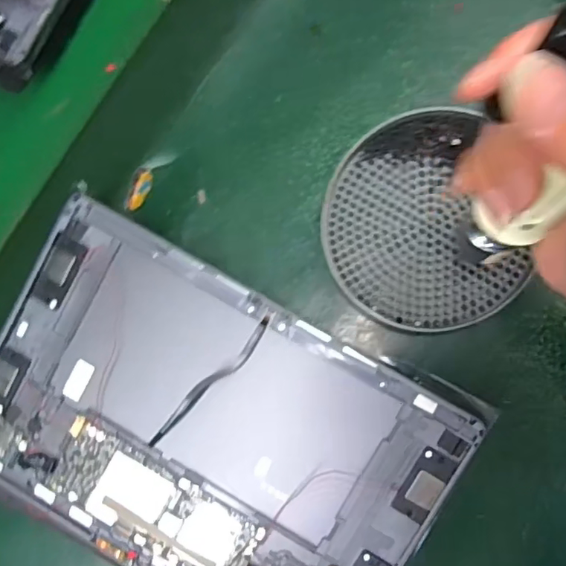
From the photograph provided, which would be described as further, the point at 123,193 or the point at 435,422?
the point at 123,193

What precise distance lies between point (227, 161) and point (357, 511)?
21.2 centimetres

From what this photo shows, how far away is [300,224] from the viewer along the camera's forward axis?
1.053 feet

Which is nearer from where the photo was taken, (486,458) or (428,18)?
(486,458)

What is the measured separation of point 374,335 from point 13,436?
0.706 ft

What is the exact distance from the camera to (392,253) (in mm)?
306

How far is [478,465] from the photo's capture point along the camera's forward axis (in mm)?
290

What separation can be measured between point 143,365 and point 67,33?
0.692 ft

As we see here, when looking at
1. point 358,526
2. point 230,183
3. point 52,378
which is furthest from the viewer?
point 230,183

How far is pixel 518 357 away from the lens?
296mm

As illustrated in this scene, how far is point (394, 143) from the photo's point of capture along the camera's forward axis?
0.32 meters

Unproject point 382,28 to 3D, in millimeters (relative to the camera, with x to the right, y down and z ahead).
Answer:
(55, -136, 336)

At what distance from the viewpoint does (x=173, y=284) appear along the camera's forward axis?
11.61 inches

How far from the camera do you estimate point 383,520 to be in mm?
264

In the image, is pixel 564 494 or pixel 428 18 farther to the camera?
pixel 428 18

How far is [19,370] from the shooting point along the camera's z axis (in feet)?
0.97

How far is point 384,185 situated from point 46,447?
9.47 inches

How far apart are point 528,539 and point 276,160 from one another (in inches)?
10.25

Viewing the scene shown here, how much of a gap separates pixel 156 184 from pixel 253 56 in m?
0.09

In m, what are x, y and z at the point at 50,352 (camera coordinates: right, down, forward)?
(-0.133, 0.041, 0.297)

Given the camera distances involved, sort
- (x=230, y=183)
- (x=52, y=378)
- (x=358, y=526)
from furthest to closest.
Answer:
(x=230, y=183) > (x=52, y=378) > (x=358, y=526)

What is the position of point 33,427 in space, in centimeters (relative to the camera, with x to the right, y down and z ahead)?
(-14.4, 8.4, 29.0)

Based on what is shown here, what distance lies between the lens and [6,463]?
0.29 m
